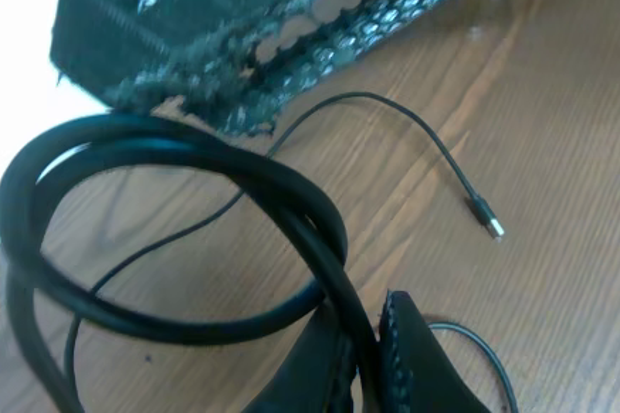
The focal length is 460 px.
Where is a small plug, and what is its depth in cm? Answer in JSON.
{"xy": [483, 212], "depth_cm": 35.7}
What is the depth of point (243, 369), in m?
0.333
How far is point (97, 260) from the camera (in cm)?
40.6
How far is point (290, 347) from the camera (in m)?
0.336
